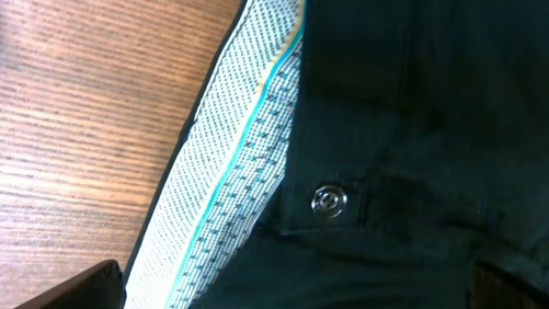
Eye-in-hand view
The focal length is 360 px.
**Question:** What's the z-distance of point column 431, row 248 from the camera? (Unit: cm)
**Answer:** The camera is 18.6 centimetres from point column 431, row 248.

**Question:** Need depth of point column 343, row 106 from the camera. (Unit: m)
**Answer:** That's 0.148 metres.

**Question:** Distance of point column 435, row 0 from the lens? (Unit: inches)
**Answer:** That's 5.3 inches.

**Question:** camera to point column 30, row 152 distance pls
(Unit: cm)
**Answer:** About 13.4 centimetres from the camera.

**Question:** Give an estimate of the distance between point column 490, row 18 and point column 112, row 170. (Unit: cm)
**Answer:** About 16.7 centimetres apart.

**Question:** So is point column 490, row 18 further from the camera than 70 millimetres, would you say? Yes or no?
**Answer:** Yes

